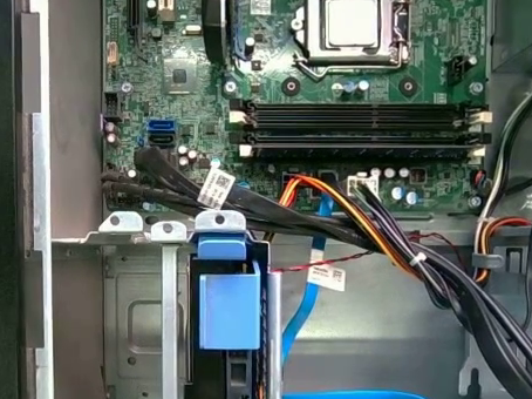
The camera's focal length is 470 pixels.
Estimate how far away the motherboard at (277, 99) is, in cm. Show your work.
True span ≈ 24.1 cm
Endpoints: (104, 99), (485, 99)
Span in the image = 485 - 104 = 381 px
Distance from the camera = focal length × true span / span in the image = 470 × 24.1 / 381 = 29.7 cm
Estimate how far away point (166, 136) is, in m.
0.291
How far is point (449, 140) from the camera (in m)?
0.286
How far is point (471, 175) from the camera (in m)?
0.293
